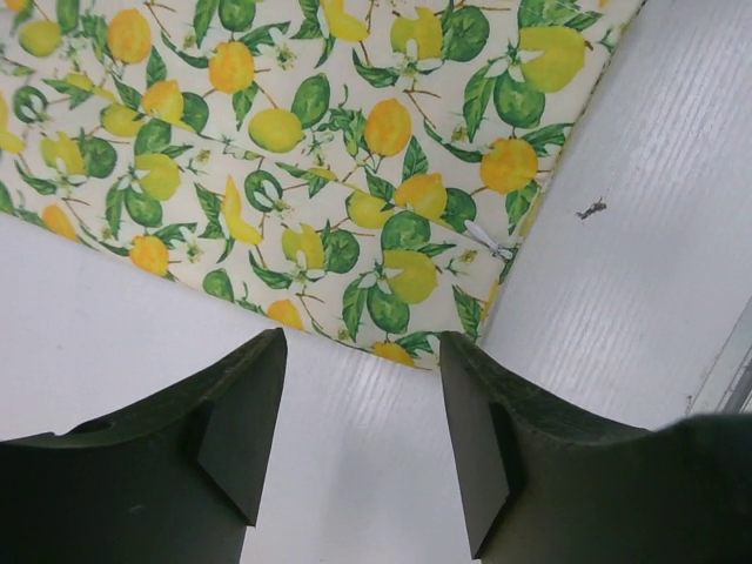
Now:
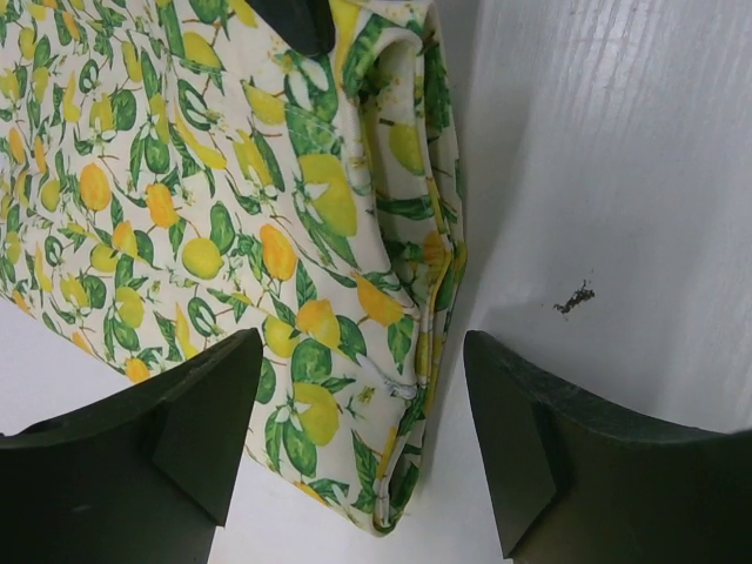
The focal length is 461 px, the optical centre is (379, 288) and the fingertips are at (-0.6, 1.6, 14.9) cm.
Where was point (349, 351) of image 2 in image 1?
[453, 220]
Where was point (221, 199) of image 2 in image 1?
[327, 71]
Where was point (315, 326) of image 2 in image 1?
[417, 198]
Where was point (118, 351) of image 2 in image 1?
[125, 227]
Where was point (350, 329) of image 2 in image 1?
[461, 199]
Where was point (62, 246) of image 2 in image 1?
[48, 100]
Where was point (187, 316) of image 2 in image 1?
[241, 190]
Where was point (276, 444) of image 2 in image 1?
[358, 309]
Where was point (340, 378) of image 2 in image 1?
[439, 244]
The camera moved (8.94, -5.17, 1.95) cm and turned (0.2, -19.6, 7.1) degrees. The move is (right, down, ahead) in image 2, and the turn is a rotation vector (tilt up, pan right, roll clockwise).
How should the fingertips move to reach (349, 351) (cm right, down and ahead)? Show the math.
In image 1: (453, 220)
Lens distortion: small
Corrected for the turn = (453, 220) rotated by (-0.2, 19.6, -7.1) degrees = (620, 193)
Shift in x = 620 - 349 = 271 px
Pixels from centre = 620 - 379 = 241 px
Depth = (focal length * move right - pixels from centre * move ahead) / shift = (461 * 8.94 - 241 * 1.95) / 271 = (4121.34 - 469.95) / 271 = 3651.39 / 271 = 13.5 cm
Right of the camera = (x - centre x) * depth / focal length = (349 - 379) * 13.5 / 461 = -0.9 cm
Down from the camera = (y - centre y) * depth / focal length = (351 - 288) * 13.5 / 461 = 1.8 cm
Offset = (right, down, depth) - fingertips = (-0.9, 1.8, 13.5) - (-0.6, 1.6, 14.9) = (-0.3, 0.2, -1.4) cm
If I closed now, would that point be between the fingertips? yes
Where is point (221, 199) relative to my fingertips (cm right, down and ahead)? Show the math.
In image 1: (327, 71)
Lens distortion: small
Corrected for the turn = (327, 71) rotated by (-0.2, 19.6, -7.1) degrees = (459, 69)
Shift in x = 459 - 221 = 238 px
Pixels from centre = 459 - 379 = 80 px
Depth = (focal length * move right - pixels from centre * move ahead) / shift = (461 * 8.94 - 80 * 1.95) / 238 = (4121.34 - 156) / 238 = 3965.34 / 238 = 16.7 cm
Right of the camera = (x - centre x) * depth / focal length = (221 - 379) * 16.7 / 461 = -5.7 cm
Down from the camera = (y - centre y) * depth / focal length = (199 - 288) * 16.7 / 461 = -3.2 cm
Offset = (right, down, depth) - fingertips = (-5.7, -3.2, 16.7) - (-0.6, 1.6, 14.9) = (-5.1, -4.8, 1.8) cm
If I closed now, would that point be between the fingertips? no
